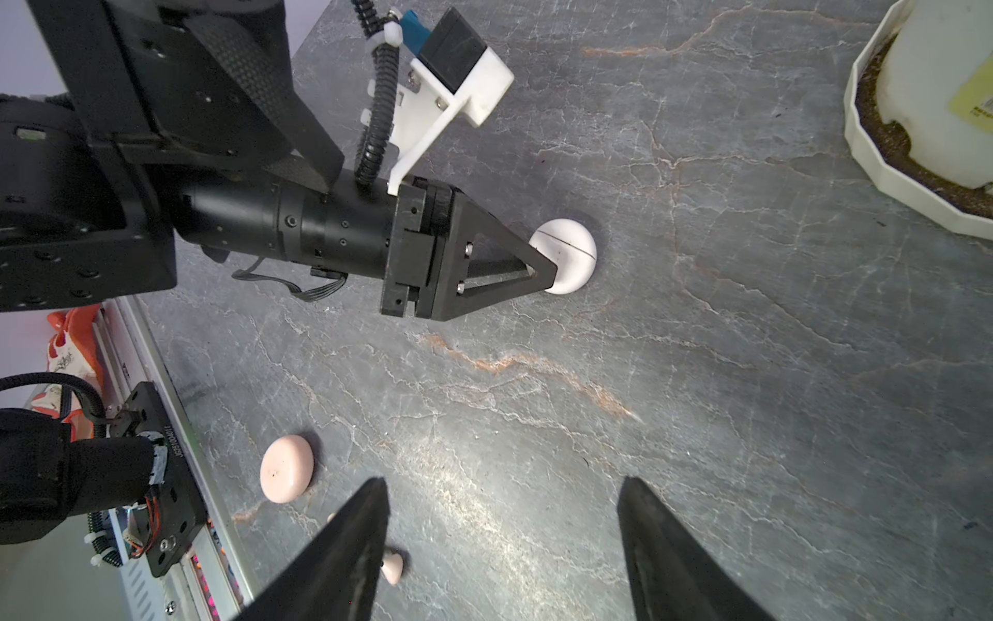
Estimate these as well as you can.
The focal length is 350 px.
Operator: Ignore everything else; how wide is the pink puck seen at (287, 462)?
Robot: The breadth of the pink puck seen at (287, 462) is about 4.5 centimeters.
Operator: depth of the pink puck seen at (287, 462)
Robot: Relative to the camera, the pink puck seen at (287, 462) sits at a depth of 28.8 centimeters.
